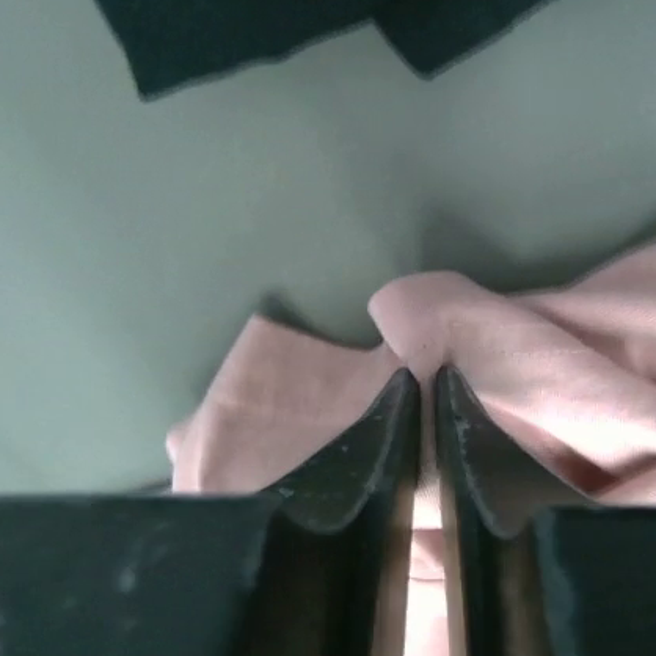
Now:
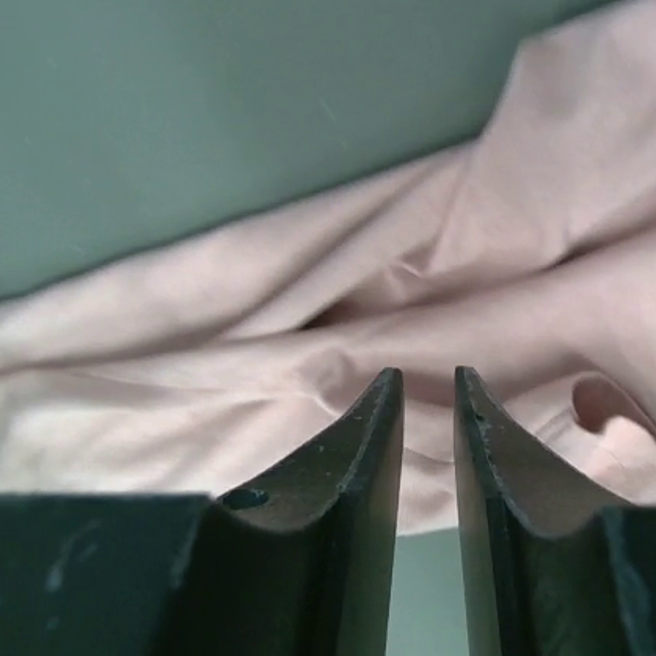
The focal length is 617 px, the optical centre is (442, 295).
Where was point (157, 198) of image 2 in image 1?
[62, 472]
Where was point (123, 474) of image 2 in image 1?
out of view
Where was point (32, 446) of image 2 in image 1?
out of view
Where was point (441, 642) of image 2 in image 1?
out of view
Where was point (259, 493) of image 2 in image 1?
on the gripper
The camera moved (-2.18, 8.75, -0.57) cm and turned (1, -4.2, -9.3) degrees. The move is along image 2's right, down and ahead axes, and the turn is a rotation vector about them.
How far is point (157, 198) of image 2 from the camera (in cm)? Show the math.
In image 1: (62, 472)
Lens distortion: small
Without the rotation = (62, 472) rotated by (-1, 4.2, 9.3) degrees = (97, 418)
Parallax in y = 418 - 198 = 220 px
Pixels from centre = 418 - 295 = 123 px
Depth = (focal length * move down - pixels from centre * move ahead) / parallax = (617 * 8.75 - 123 * (-0.57)) / 220 = (5398.75 - (-70.11)) / 220 = 5468.86 / 220 = 24.9 cm
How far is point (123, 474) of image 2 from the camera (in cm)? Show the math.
In image 1: out of view, so can't triangulate
Estimated depth ~ 30.3 cm
